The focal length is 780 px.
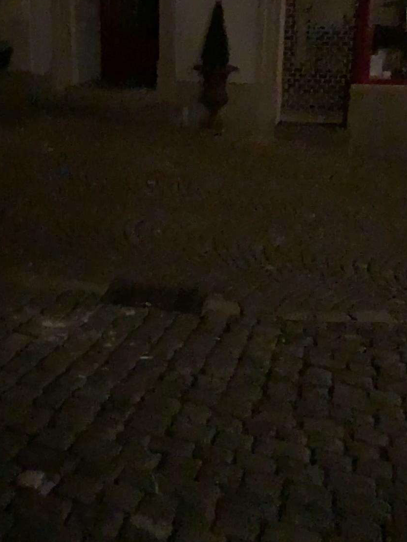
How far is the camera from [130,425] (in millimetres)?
2876

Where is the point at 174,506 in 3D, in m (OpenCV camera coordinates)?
(-0.09, 0.71, 2.40)

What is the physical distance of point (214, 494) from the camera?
248 centimetres

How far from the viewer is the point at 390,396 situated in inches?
132

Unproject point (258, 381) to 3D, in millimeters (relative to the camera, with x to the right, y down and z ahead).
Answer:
(235, 472, 3379)

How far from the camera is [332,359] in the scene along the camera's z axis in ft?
12.1

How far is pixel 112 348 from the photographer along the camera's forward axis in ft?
11.7

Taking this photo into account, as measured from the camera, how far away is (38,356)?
3368mm

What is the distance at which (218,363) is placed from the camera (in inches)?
139

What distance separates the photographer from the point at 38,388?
307cm

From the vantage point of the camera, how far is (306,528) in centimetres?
236
